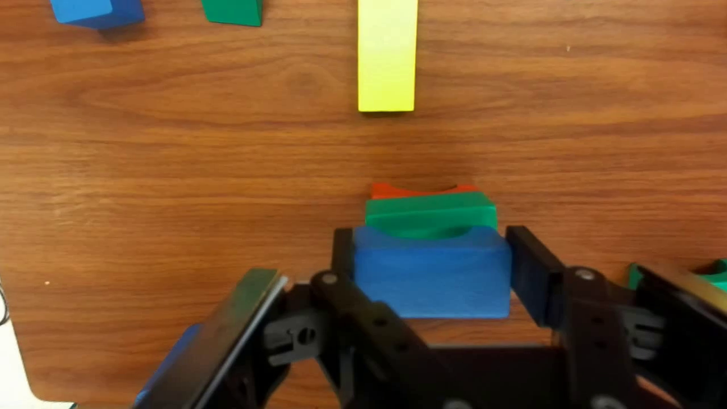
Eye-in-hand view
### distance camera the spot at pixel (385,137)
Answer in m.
Roughly 0.245 metres.

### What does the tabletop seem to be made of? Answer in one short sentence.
It seems to be made of wood or a wood-look material.

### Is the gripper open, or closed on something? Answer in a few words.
Closed on a block.

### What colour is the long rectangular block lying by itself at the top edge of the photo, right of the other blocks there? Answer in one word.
Yellow

